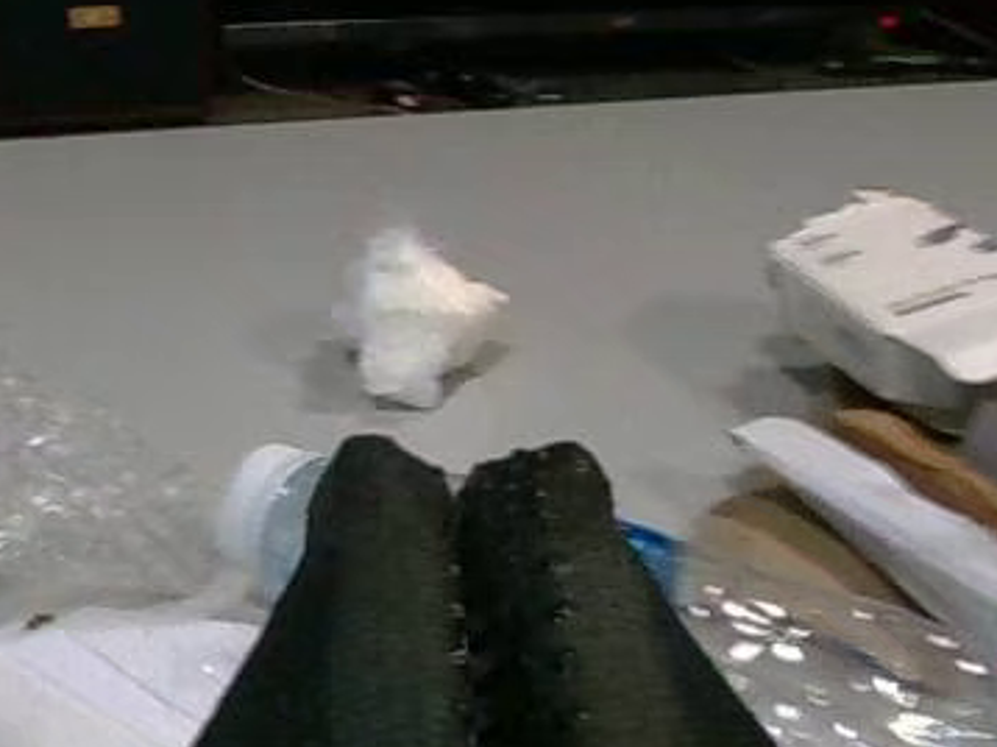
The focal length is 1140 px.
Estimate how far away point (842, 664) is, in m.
0.231
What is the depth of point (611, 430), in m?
0.328
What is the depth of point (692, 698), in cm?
6.6
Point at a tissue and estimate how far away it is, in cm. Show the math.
Location: (416, 321)
Edge pixels: (363, 387), (447, 262)
Span in the image = √((447 − 363)² + (387 − 262)²) = 151 px
True span ≈ 4.6 cm
Depth = focal length × true span / span in the image = 1140 × 4.6 / 151 = 34.7 cm
